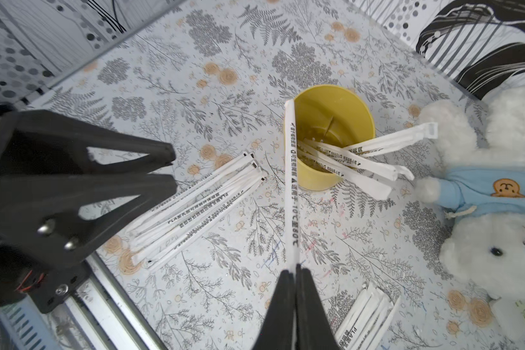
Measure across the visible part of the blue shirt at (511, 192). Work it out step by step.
Physical size ≈ 6.1 cm
Opposite edges: (511, 168), (511, 212)
Size in the image = 212 − 168 = 44 px
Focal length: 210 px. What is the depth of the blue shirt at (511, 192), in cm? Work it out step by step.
Depth = focal length × physical size / size in the image = 210 × 6.1 / 44 = 29.1 cm
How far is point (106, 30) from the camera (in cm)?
50.3
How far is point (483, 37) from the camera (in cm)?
42.7
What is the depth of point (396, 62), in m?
0.496
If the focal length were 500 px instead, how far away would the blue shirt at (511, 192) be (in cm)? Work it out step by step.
Depth = focal length × physical size / size in the image = 500 × 6.1 / 44 = 69.3 cm
